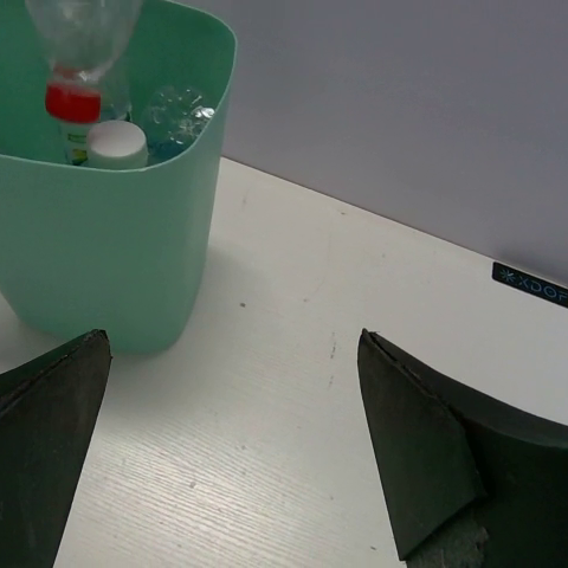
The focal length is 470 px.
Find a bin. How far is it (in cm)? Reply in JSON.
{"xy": [52, 226], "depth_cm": 29.2}
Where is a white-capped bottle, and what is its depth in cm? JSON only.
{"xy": [118, 142], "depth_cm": 30.8}
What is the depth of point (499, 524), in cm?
6.6
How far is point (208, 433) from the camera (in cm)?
43.7
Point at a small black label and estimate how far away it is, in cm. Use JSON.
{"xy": [533, 288], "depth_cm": 59.5}
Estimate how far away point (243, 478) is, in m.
0.42
